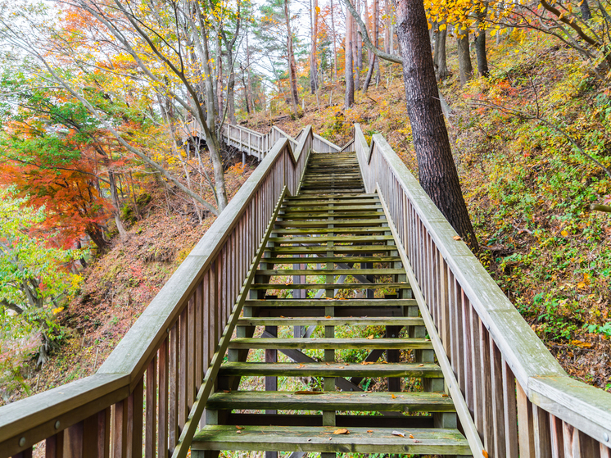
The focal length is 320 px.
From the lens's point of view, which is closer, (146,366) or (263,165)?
(146,366)

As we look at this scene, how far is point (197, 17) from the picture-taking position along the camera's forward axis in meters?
6.68

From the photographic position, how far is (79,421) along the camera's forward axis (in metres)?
1.13

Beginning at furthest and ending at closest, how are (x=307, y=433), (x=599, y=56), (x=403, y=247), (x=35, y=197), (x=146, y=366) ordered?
(x=35, y=197) → (x=599, y=56) → (x=403, y=247) → (x=307, y=433) → (x=146, y=366)

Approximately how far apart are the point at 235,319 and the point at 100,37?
8.50 m

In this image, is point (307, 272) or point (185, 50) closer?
point (307, 272)

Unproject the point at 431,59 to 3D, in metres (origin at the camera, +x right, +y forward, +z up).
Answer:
(1.93, 4.93, 2.61)

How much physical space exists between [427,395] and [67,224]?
1536cm

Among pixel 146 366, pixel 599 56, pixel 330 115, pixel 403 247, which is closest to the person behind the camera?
pixel 146 366

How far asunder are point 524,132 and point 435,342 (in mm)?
5471

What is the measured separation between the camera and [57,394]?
107 centimetres

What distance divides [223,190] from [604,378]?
694 cm

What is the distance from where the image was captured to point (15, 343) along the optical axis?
9.91m

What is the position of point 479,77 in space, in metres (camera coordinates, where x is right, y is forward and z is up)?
(5.37, 9.91, 4.68)

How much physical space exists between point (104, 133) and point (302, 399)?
629 inches

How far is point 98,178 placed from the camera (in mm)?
14922

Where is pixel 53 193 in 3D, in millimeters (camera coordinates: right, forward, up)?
(-10513, 13391, 1470)

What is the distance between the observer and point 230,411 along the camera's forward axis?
2.43 metres

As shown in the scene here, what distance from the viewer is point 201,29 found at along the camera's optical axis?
681 cm

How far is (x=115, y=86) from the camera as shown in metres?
9.18

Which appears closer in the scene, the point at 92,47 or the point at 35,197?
the point at 92,47

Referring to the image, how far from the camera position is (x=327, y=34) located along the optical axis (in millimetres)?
26719

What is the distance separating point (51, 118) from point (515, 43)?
18.6m
